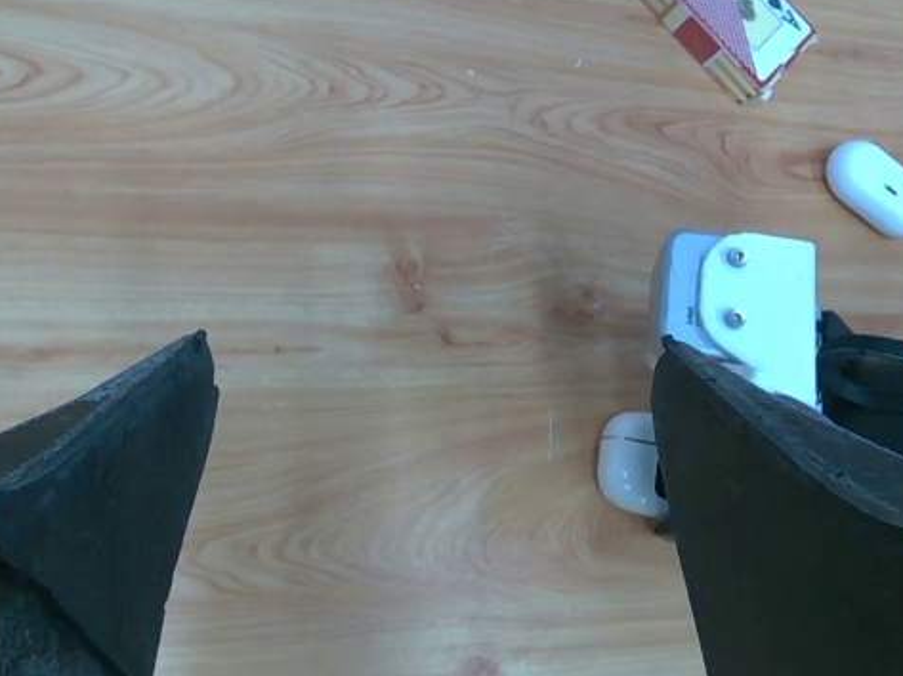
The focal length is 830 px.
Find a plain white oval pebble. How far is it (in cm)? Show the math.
Location: (879, 188)
Endpoints: (858, 215), (899, 162)
Span in pixels = √((899 - 858)² + (215 - 162)²) = 67 px
Real span ≈ 3.9 cm
Depth = focal length × real span / span in pixels = 830 × 3.9 / 67 = 48.3 cm
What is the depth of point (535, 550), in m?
0.36
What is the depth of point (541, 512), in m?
0.37
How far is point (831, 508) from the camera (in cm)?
8.2
